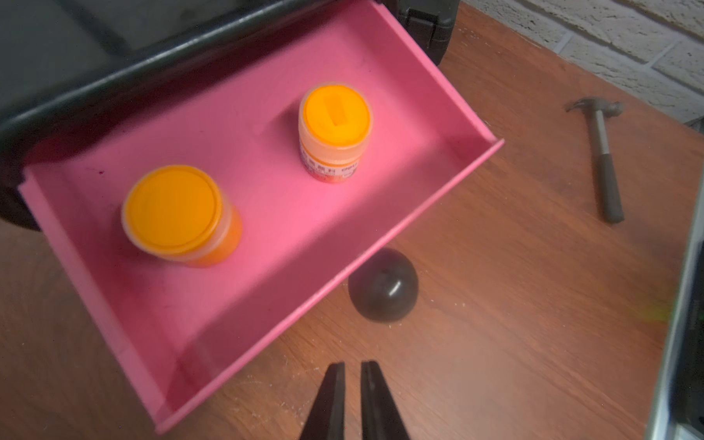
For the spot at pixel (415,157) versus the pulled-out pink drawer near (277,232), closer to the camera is the pulled-out pink drawer near (277,232).
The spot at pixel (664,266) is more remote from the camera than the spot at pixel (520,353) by 3.7cm.
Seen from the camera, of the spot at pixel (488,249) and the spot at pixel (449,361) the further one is the spot at pixel (488,249).
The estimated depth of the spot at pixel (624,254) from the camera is 27.4cm.
